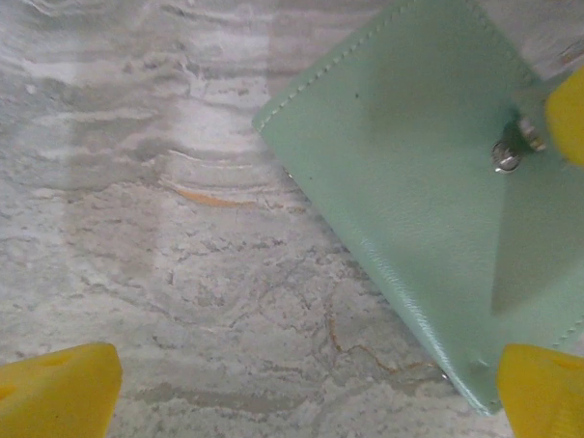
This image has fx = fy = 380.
the depth at pixel x=41, y=185? No need to be exact. Spell it out. -> Eleven centimetres
How distant is pixel x=185, y=52 from pixel x=429, y=174? No need to be exact. Spell it out. -> Eight centimetres
quick q: pixel x=438, y=407 under 7 centimetres from the cam? Answer yes or no. -> No
Give me the depth of pixel x=465, y=337. No need to be exact. Spell it out. -> Ten centimetres
depth from camera for pixel x=271, y=390
No need to be exact. Spell it out. -> Eleven centimetres
